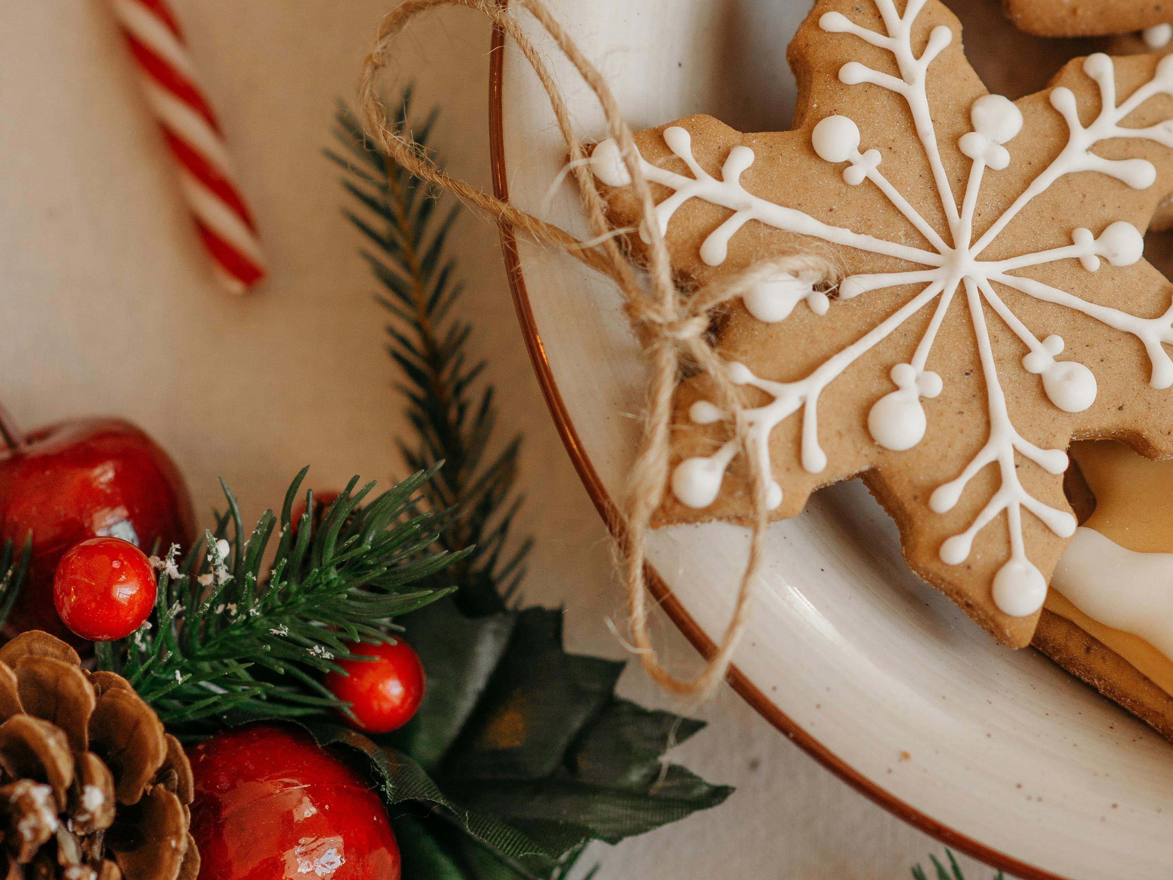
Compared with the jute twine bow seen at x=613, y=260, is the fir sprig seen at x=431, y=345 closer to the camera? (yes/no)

No

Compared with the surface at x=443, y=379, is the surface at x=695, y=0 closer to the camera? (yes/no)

Yes

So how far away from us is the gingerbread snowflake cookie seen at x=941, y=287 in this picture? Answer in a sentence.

The distance from the camera to the gingerbread snowflake cookie seen at x=941, y=287 comes out to 23.8 centimeters.

